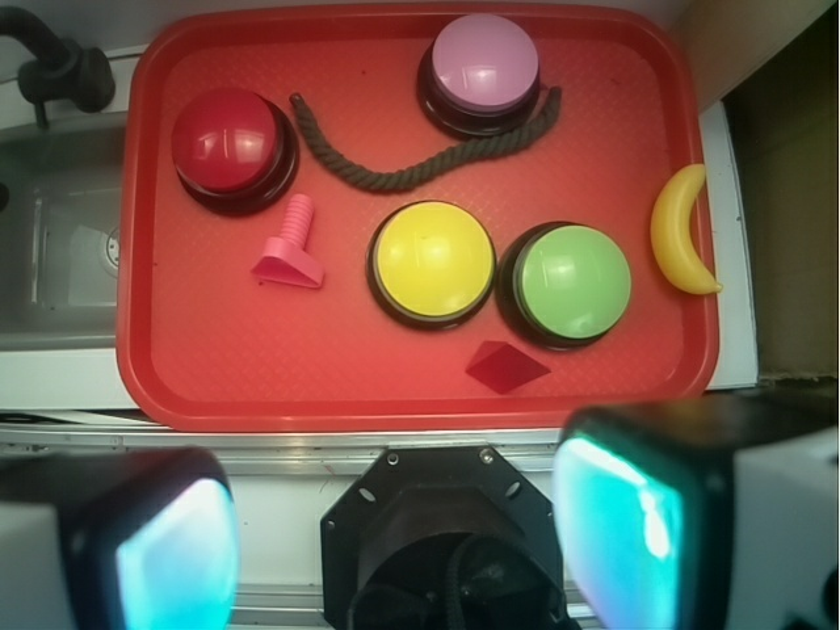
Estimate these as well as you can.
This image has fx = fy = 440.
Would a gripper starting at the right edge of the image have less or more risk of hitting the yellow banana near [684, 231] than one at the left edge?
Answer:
more
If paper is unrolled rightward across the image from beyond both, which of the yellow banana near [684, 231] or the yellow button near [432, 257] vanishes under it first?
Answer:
the yellow button
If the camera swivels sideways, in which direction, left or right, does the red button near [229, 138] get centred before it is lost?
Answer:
left
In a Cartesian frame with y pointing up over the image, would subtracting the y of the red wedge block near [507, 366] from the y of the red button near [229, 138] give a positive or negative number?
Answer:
positive
